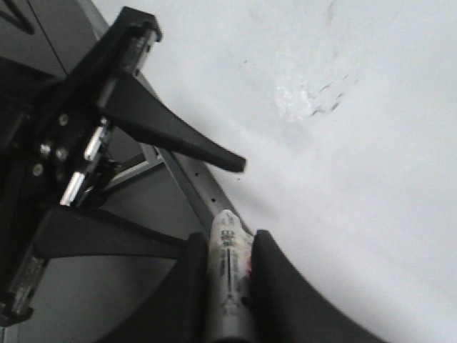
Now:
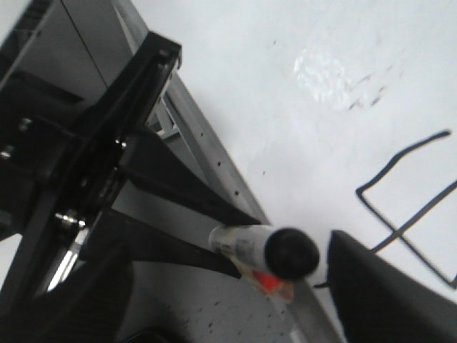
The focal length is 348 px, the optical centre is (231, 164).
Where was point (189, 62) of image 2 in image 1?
[168, 83]
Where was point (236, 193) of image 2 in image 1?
[213, 200]
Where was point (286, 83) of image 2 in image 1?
[257, 97]
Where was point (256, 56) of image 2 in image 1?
[230, 74]
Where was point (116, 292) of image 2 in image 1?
on the gripper
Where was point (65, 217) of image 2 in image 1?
moved
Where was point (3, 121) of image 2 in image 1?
moved
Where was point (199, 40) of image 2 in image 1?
[178, 63]
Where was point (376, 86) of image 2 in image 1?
[335, 94]
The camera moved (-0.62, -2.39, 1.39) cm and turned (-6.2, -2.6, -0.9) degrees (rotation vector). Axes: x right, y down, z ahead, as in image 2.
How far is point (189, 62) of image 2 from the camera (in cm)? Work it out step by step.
Match in image 1: (168, 83)
Lens distortion: small
Corrected for the turn = (168, 83) rotated by (6.2, 2.6, 0.9) degrees = (184, 42)
Parallax in y = 42 - 62 = -20 px
Pixels from centre = 42 - 164 = -122 px
Depth = (focal length * move down - pixels from centre * move ahead) / parallax = (348 * (-2.39) - (-122) * 1.39) / (-20) = (-831.72 - (-169.58)) / (-20) = -662.14 / (-20) = 33.1 cm
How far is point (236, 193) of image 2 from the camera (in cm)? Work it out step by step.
Match in image 1: (213, 200)
Lens distortion: small
Corrected for the turn = (213, 200) rotated by (6.2, 2.6, 0.9) degrees = (229, 162)
Parallax in y = 162 - 193 = -31 px
Pixels from centre = 162 - 164 = -2 px
Depth = (focal length * move down - pixels from centre * move ahead) / parallax = (348 * (-2.39) - (-2) * 1.39) / (-31) = (-831.72 - (-2.78)) / (-31) = -828.94 / (-31) = 26.7 cm
